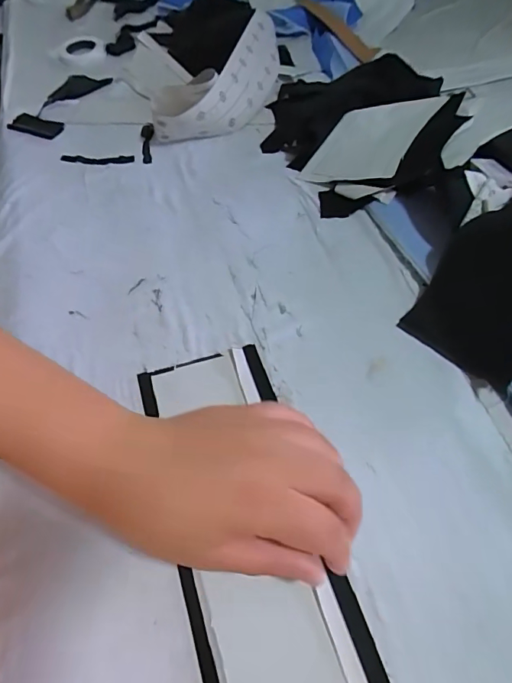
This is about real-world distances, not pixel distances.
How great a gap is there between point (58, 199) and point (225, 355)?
246 mm

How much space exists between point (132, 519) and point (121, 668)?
9.3cm

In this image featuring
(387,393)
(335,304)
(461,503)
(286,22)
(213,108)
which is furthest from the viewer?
(286,22)

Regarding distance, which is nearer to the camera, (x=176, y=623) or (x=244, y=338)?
(x=176, y=623)

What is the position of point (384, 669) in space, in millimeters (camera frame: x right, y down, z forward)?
(66, 168, 225)

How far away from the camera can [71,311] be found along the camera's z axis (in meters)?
0.352

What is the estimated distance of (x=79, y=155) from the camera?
46.3 cm

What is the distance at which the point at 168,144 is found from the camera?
47.0 cm

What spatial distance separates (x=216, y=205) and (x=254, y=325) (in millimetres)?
146

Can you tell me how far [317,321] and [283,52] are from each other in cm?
45.6

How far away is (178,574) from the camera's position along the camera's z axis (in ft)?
0.820

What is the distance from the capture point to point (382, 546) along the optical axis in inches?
10.07

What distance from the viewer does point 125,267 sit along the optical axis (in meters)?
0.376

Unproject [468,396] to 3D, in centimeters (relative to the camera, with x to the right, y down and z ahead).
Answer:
(14.7, 3.8, 30.4)

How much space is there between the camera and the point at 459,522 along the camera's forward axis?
10.23 inches

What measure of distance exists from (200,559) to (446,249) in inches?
10.91

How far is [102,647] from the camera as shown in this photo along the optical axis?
230 mm

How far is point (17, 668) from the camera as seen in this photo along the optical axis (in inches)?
8.92

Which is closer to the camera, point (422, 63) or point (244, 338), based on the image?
point (244, 338)

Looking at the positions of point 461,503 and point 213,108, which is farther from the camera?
point 213,108

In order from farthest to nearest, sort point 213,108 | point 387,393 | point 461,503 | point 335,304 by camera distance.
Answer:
point 213,108 > point 335,304 > point 387,393 > point 461,503

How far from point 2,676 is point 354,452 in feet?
0.752

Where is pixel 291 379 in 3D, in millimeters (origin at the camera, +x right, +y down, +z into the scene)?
(26, 27, 315)
